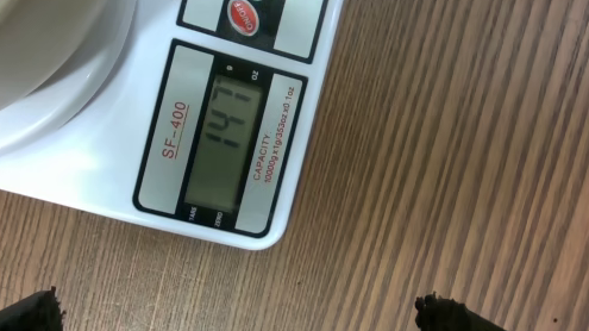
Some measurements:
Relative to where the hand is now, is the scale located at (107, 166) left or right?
Left, I think.
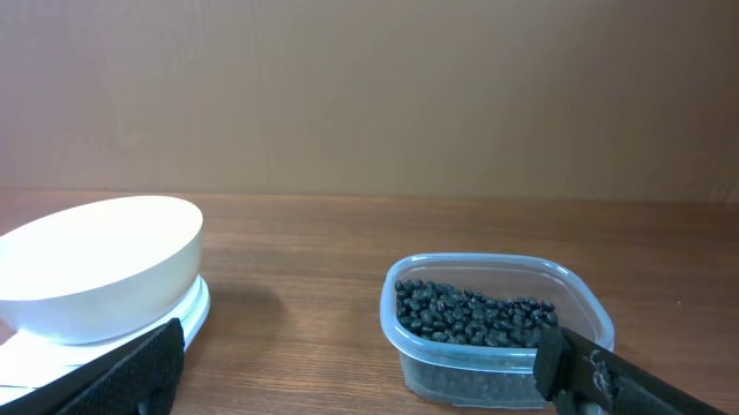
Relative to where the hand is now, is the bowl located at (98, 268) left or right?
Left, I think.
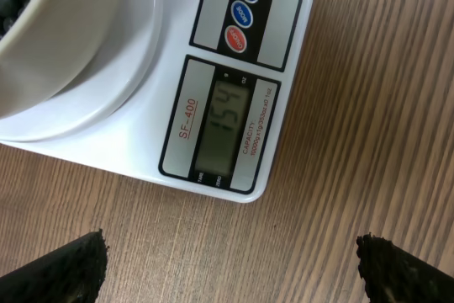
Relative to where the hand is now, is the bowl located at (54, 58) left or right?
Left, I think.
